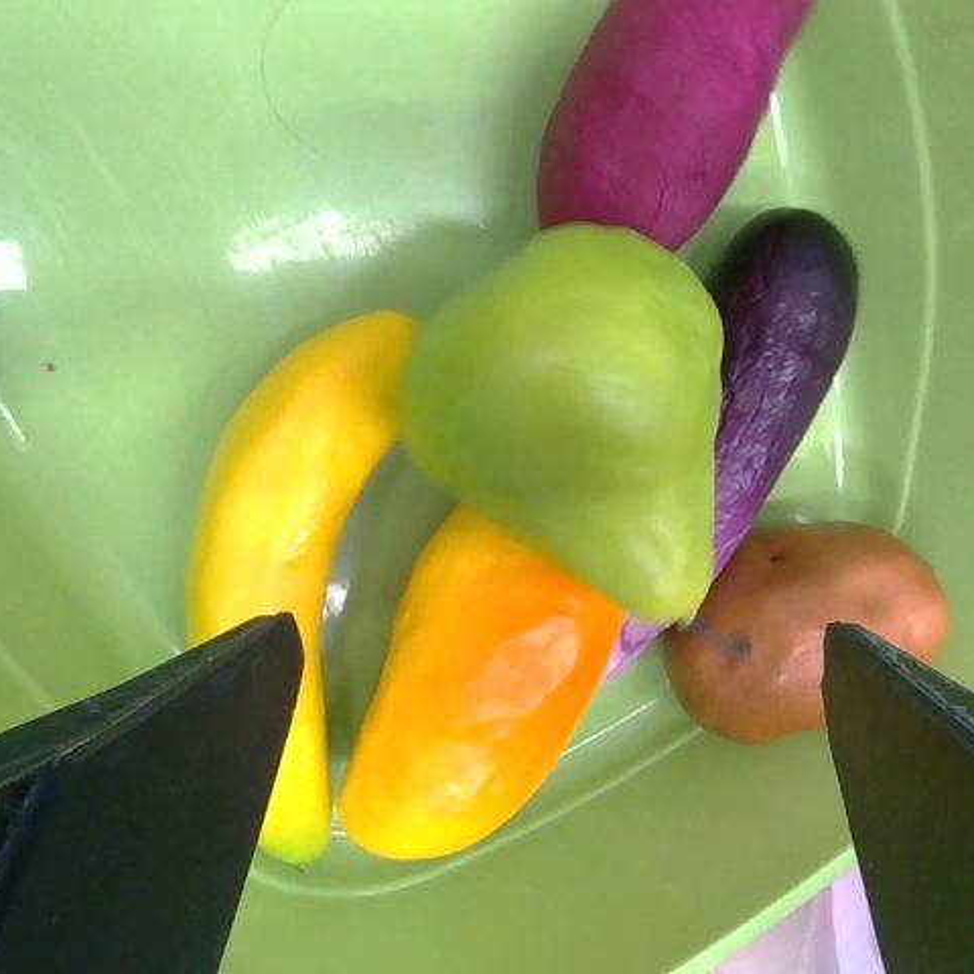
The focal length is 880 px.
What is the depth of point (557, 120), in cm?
21.7
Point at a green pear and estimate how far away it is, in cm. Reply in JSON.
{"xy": [563, 370], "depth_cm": 17.1}
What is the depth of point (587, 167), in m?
0.209
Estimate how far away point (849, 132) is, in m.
0.263
